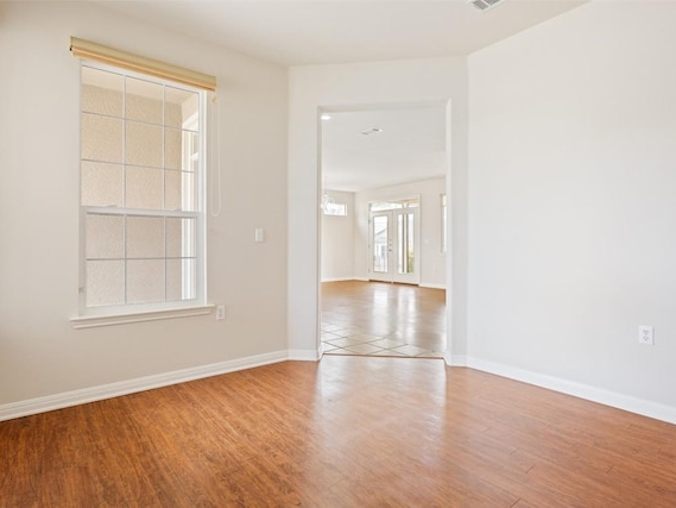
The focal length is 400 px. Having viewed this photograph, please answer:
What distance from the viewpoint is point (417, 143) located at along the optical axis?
637 cm

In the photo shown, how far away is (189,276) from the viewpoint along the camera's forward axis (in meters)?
3.25

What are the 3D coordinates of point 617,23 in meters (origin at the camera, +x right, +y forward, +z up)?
(1.84, 2.66, 1.52)

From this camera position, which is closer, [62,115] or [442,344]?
[62,115]

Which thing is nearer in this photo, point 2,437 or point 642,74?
point 2,437

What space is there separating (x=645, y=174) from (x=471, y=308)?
160 cm

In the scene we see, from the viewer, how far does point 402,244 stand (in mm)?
10720

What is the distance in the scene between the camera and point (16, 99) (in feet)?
7.84

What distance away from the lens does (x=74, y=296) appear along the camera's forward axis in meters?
2.60

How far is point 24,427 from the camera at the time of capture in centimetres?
227

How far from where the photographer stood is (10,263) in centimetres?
237

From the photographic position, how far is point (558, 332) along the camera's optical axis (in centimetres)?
300

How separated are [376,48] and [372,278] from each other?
8551 millimetres

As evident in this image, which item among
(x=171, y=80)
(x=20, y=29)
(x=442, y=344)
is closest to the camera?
(x=20, y=29)

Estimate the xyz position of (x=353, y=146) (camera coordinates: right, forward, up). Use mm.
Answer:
(252, 6583, 1774)

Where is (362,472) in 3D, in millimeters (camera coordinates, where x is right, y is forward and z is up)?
(117, 1873, -1031)

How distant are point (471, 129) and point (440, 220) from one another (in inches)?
244

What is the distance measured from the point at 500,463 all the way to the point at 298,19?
310 centimetres

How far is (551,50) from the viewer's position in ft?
9.83

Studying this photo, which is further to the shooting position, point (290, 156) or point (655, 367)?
point (290, 156)

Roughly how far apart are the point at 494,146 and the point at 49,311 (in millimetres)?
3539

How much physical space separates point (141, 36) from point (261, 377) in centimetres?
275

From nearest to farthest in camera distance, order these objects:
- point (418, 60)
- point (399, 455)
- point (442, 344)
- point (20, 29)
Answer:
point (399, 455) < point (20, 29) < point (418, 60) < point (442, 344)
